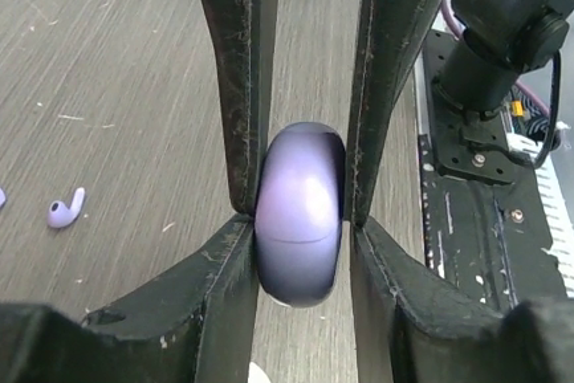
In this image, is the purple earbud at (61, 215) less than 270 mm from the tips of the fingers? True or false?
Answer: True.
